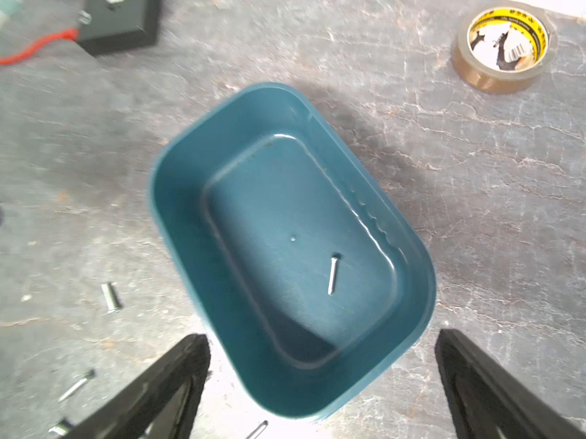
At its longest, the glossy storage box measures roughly 25.2 centimeters.
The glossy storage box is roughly 16.5 centimeters across.
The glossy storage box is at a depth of 27.5 centimeters.
